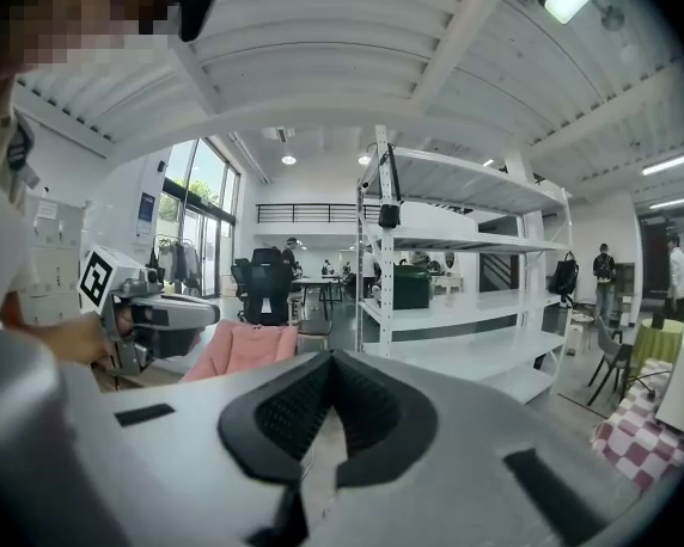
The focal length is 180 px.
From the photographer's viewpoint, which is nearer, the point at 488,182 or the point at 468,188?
the point at 488,182

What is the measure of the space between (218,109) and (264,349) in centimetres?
218.9

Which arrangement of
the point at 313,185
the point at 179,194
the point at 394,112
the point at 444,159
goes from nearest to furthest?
the point at 444,159 < the point at 394,112 < the point at 179,194 < the point at 313,185

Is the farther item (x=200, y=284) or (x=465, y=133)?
(x=200, y=284)

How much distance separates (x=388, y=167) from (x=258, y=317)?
1825 millimetres

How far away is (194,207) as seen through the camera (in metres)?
3.63

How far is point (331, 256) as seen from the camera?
6.49 m

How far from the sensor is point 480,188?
1.10 meters

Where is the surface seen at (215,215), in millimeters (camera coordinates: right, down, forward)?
(-3814, -1723, 4567)

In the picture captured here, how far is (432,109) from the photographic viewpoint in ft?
4.27

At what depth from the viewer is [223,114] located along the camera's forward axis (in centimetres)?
113.5

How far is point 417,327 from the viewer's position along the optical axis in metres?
0.82

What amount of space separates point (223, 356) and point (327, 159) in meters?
7.40

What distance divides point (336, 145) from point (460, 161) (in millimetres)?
5924

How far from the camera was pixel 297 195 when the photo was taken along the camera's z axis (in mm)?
6719

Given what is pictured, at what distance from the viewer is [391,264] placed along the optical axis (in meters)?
0.80

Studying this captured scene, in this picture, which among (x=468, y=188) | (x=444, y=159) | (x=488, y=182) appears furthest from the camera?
(x=468, y=188)

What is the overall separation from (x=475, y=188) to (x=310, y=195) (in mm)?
6582

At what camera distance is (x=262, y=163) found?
6.07 meters

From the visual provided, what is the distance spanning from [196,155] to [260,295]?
4.69m

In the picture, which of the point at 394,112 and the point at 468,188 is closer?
the point at 468,188

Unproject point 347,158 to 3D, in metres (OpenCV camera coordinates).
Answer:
(0.255, -4.584, 6.370)

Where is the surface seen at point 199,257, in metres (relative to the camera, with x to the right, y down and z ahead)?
(-3.820, -0.386, 4.010)
